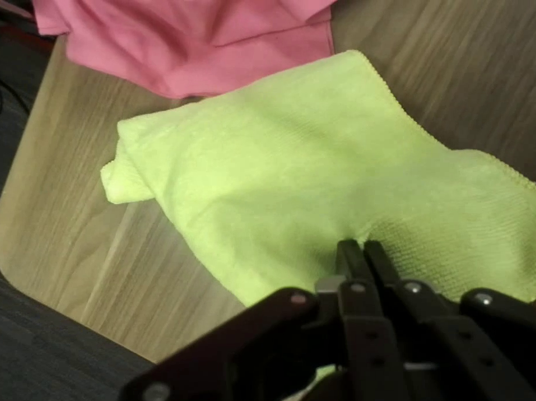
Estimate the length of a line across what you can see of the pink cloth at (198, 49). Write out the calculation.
Real span ≈ 17.9 cm
Endpoints: (66, 49), (332, 49)
Apparent span = 332 − 66 = 266 px
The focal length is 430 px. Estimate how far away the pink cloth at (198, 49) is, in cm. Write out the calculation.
Depth = focal length × real span ÷ apparent span = 430 × 17.9 ÷ 266 = 28.9 cm
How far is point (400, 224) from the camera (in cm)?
17.7
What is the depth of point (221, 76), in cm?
30.9
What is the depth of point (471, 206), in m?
0.18
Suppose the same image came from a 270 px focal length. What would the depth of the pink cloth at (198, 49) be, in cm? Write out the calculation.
Depth = focal length × real span ÷ apparent span = 270 × 17.9 ÷ 266 = 18.2 cm
